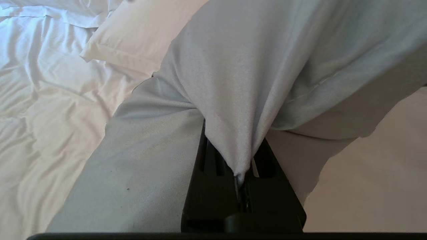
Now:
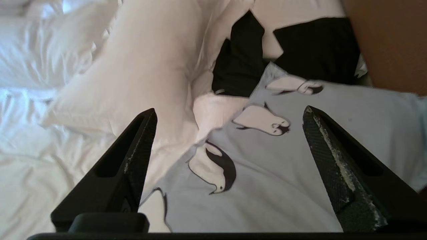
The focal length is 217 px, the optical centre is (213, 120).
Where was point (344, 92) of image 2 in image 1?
out of view
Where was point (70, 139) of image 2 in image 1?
[112, 78]
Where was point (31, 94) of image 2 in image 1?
[71, 18]
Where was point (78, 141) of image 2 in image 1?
[121, 82]
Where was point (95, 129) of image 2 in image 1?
[140, 72]
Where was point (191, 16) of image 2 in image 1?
out of view
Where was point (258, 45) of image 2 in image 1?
out of view
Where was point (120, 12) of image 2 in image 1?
out of view
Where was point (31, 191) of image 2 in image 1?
[74, 129]
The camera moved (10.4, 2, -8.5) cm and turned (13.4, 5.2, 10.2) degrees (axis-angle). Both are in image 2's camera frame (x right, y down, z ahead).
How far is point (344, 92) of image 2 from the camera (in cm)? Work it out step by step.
Same point in image 1: out of view, so can't triangulate
Estimated depth ≈ 39.7 cm
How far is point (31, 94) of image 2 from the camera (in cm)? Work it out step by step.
Same point in image 1: (71, 18)
Lens distortion: small
With the camera's turn undone = (71, 18) rotated by (-13.4, -5.2, -10.2) degrees = (40, 97)
Parallax in x = 40 − 31 = 9 px, too small to triangulate
Estimated depth ≈ 81.7 cm
